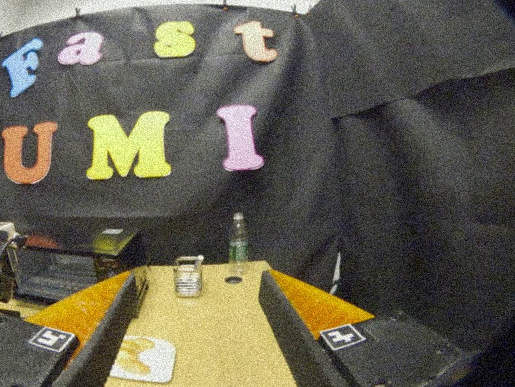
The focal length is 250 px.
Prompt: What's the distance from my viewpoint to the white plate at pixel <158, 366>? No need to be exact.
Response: 30 cm

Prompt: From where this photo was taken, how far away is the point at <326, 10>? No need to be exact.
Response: 90 cm

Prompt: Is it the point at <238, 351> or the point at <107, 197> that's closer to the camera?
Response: The point at <238, 351>

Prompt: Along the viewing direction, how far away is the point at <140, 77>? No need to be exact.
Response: 92 cm

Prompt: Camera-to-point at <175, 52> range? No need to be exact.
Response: 97 cm

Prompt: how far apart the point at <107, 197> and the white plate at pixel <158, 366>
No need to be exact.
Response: 80 cm

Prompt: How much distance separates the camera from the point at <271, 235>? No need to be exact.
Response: 103 cm

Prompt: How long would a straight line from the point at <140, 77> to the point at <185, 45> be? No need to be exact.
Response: 30 cm

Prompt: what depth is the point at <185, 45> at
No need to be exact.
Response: 98 cm

